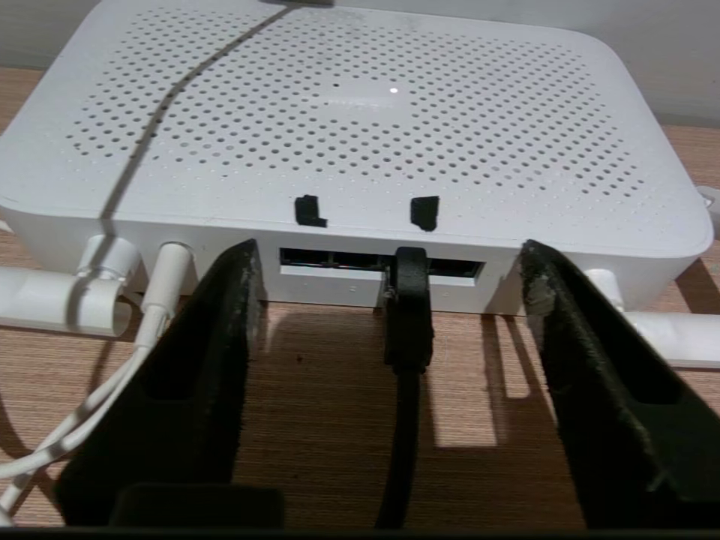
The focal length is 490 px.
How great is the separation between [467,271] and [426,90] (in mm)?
70

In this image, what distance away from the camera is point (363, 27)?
0.196 meters

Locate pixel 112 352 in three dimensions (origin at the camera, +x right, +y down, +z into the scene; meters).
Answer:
(-0.081, 0.027, 0.155)

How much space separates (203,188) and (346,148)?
4.6cm

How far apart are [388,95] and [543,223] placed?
0.231 ft

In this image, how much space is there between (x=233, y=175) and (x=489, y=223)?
7.7 centimetres

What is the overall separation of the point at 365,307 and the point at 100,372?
89mm

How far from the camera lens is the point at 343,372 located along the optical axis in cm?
15.8

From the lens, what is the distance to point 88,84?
0.526 feet

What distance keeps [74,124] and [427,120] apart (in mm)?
114

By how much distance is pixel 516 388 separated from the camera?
0.530ft

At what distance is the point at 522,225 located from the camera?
144mm

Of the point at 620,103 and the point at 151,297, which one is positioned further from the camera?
the point at 620,103

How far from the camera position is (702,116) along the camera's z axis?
0.909ft

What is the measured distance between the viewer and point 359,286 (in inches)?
6.16

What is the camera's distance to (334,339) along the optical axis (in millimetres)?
164

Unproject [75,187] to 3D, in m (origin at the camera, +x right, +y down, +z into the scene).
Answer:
(-0.082, -0.024, 0.137)

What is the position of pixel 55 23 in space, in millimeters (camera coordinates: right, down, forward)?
(-157, -127, 246)

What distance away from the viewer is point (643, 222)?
150mm
